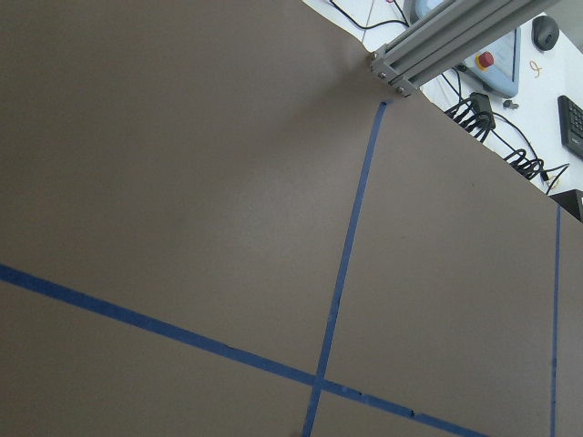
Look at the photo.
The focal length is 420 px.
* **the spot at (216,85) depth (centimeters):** 41.0
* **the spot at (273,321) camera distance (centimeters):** 37.8
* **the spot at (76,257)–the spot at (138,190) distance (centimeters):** 7.1
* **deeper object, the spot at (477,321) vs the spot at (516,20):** spot at (477,321)
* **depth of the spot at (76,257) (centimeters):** 31.2
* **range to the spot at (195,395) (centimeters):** 33.3
